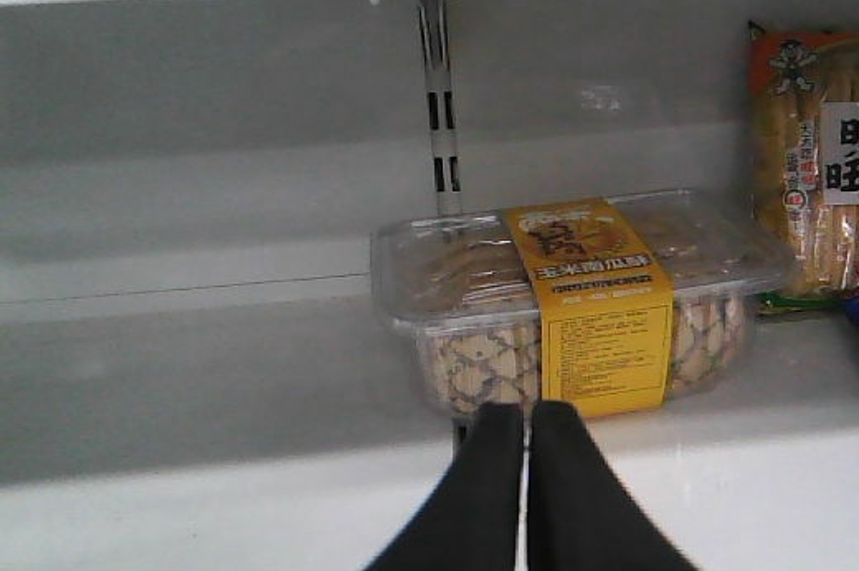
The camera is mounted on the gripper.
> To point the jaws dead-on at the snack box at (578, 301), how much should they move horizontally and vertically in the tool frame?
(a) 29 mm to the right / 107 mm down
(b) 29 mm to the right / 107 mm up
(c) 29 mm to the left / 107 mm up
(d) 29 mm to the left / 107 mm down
a
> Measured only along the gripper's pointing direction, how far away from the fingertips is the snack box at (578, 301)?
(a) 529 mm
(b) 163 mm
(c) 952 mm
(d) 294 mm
d
